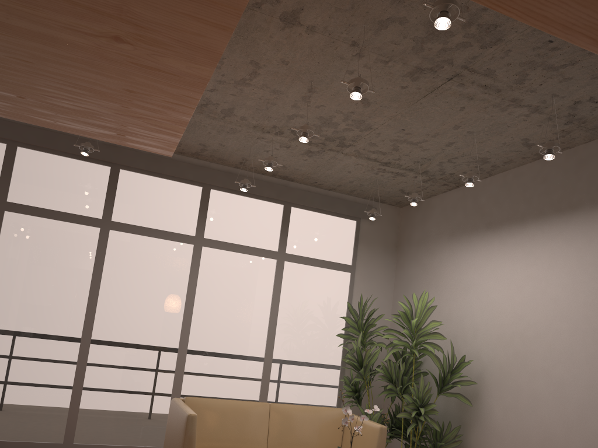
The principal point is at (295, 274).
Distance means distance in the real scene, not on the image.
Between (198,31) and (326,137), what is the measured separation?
2.98 m

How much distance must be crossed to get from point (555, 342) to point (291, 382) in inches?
119

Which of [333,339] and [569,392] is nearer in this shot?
[569,392]

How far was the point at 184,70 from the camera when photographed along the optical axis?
2393 mm

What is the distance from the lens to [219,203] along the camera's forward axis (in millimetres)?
6071

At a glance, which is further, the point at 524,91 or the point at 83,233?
the point at 83,233

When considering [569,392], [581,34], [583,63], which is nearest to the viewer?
[581,34]

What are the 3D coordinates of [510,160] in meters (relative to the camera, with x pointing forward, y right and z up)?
(4.93, 2.06, 1.09)

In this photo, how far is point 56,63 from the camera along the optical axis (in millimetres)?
2476

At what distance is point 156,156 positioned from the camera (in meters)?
5.80

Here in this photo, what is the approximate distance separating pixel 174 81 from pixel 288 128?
241 centimetres

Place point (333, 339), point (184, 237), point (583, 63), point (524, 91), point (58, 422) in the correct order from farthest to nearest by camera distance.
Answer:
point (333, 339), point (184, 237), point (58, 422), point (524, 91), point (583, 63)

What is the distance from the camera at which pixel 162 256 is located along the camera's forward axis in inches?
228

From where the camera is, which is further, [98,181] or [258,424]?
[98,181]

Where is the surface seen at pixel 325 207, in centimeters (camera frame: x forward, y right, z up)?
(652, 38, 84)

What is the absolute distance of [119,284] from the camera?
5.59m

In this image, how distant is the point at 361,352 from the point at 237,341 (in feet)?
4.75

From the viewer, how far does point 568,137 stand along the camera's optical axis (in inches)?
170

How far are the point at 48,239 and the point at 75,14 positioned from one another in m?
3.79

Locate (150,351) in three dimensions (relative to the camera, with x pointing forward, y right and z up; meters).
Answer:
(5.66, -1.59, -0.85)

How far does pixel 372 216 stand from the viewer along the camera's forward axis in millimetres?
5862

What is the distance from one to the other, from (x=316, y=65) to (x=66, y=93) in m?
1.72

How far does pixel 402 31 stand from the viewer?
3.17 m
